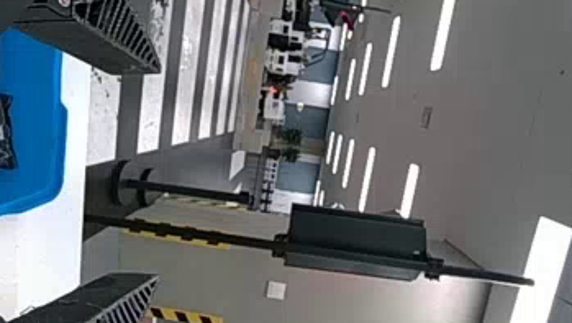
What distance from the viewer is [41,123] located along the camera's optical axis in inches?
17.29

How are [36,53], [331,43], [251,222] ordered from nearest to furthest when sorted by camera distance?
[36,53] → [251,222] → [331,43]

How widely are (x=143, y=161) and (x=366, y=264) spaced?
1881 mm

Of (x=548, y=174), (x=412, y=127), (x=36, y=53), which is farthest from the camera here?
(x=412, y=127)

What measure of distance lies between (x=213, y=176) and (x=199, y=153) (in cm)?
120.2

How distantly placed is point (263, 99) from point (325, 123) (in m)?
2.615

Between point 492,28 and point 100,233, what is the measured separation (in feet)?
11.689

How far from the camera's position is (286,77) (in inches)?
398.58

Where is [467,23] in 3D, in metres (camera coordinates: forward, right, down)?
(3.695, 1.890, -1.431)

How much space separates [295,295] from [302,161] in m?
8.728

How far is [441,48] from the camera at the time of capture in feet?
13.964

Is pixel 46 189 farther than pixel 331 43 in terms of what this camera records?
No

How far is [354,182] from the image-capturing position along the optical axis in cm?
731.4

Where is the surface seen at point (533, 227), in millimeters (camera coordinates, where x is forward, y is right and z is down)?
(2171, 1547, 411)

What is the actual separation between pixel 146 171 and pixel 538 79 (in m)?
2.959

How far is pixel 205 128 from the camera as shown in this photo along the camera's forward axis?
4.574m

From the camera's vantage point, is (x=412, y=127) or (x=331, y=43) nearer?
(x=412, y=127)

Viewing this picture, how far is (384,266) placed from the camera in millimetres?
1826

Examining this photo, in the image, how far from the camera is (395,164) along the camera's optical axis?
5.151m

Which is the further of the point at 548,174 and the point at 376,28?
the point at 376,28

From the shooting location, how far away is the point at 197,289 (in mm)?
2558

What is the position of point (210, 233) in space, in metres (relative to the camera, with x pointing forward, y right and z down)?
(1.733, -0.370, 0.355)

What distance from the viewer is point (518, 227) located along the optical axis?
7.579ft
